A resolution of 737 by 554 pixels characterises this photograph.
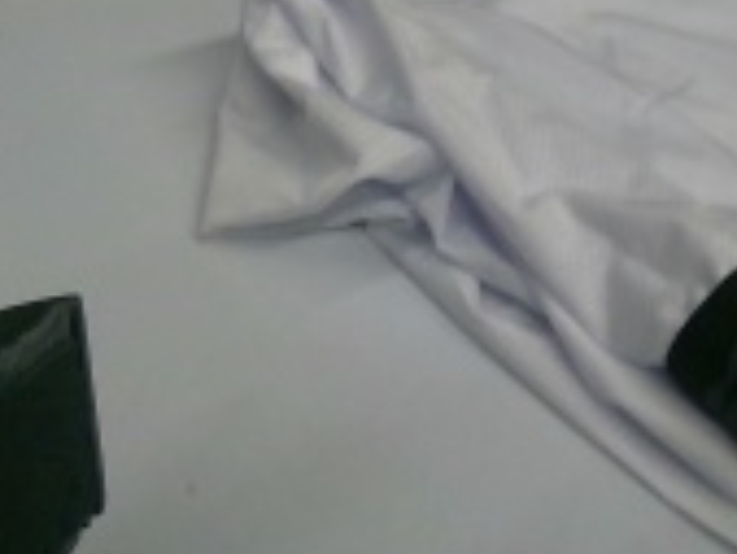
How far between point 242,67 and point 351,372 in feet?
0.35

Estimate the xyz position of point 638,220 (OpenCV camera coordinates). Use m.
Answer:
(0.072, -0.015, 0.246)

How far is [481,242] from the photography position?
0.25 m

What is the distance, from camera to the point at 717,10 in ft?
1.20

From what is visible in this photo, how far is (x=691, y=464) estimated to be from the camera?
0.21m

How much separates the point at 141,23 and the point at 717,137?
0.19 m

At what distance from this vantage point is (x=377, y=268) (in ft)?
0.80

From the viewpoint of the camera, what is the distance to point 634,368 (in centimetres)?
23.1

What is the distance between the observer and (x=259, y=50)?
26.2 centimetres

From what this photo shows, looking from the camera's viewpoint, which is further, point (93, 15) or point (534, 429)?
point (93, 15)

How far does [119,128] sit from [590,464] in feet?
0.51

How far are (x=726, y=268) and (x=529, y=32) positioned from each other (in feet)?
0.41

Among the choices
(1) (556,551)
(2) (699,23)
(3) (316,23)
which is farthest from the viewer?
(2) (699,23)

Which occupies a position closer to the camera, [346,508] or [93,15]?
[346,508]

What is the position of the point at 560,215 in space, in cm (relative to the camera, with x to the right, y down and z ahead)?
(5.1, -1.6, 24.6)

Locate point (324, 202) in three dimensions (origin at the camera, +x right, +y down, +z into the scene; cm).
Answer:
(-1.0, -1.8, 23.9)

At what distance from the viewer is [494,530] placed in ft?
0.64

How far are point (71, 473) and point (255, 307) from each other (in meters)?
0.15

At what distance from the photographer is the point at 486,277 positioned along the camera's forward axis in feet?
0.80

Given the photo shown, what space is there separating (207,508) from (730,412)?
0.367ft

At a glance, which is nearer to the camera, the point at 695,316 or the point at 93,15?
the point at 695,316

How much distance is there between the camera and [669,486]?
208 millimetres

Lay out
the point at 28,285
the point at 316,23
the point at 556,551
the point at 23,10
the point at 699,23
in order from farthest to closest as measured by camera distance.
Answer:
the point at 699,23 → the point at 23,10 → the point at 316,23 → the point at 28,285 → the point at 556,551
